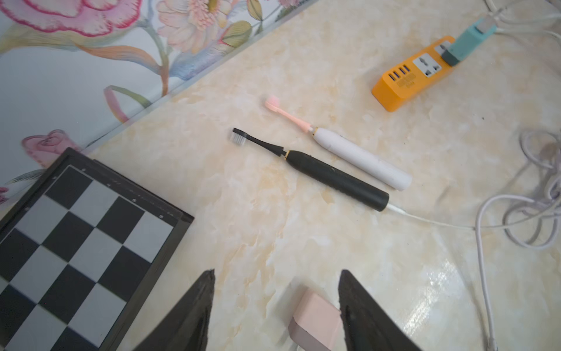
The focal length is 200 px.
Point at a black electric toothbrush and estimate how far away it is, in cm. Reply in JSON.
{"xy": [375, 198], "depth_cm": 24.0}
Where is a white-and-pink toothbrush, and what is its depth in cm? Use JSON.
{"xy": [343, 148], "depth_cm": 26.3}
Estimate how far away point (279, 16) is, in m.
0.387
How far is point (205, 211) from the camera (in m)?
0.247
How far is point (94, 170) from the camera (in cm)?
21.9
